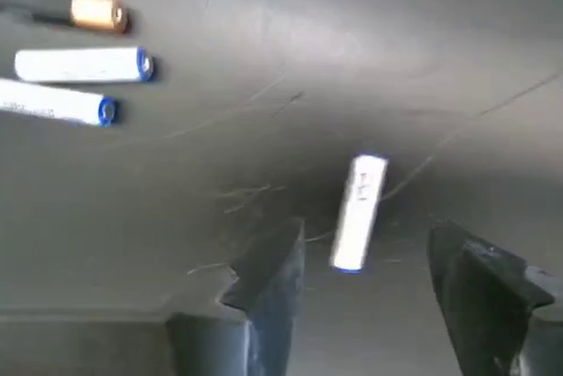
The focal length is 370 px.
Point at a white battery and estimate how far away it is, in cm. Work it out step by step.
Location: (5, 94)
Edges: (42, 116), (47, 87)
Span in the image = √((47 − 42)² + (116 − 87)²) = 29 px
True span ≈ 1.0 cm
Distance = focal length × true span / span in the image = 370 × 1.0 / 29 = 12.8 cm
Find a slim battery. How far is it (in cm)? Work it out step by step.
Location: (364, 184)
Edges: (344, 270), (371, 155)
Span in the image = √((371 − 344)² + (270 − 155)²) = 118 px
True span ≈ 4.3 cm
Distance = focal length × true span / span in the image = 370 × 4.3 / 118 = 13.5 cm
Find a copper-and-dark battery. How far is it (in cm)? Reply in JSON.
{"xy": [76, 8], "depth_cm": 12.3}
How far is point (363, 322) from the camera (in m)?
0.148
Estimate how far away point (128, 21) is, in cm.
13.3
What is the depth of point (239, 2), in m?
0.133
